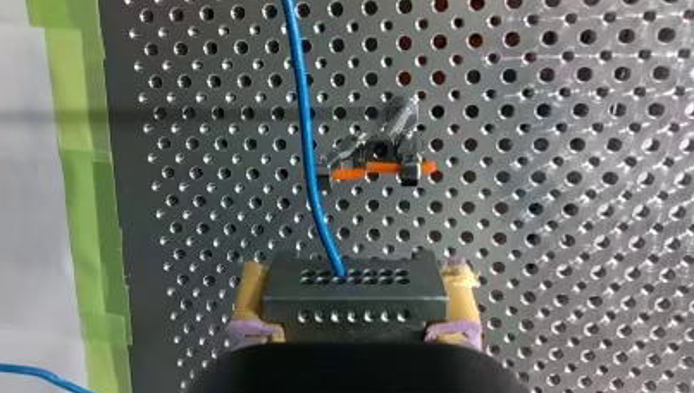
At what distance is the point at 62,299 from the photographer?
39.2cm

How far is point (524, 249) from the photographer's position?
1.065ft

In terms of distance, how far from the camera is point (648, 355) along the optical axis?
331 millimetres

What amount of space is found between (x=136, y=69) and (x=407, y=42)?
0.167m

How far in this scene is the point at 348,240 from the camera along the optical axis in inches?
13.53

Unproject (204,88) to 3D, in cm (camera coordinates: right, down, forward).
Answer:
(-8.7, -6.6, 31.9)

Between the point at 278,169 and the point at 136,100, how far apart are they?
0.098 metres

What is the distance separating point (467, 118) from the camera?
0.996ft

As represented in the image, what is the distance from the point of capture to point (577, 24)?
26.9 cm

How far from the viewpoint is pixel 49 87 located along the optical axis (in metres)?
0.338

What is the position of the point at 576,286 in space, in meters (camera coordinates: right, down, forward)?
(0.145, 0.057, 0.328)

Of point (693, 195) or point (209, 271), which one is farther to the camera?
point (209, 271)

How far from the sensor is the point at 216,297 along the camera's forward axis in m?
0.377

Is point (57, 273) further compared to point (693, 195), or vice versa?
point (57, 273)

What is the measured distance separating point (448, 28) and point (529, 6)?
0.042 m

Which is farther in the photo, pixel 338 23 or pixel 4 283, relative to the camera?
pixel 4 283

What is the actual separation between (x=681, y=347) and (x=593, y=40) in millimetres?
200

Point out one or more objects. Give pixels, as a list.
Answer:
- connector [348,292]
- clip post [383,145]
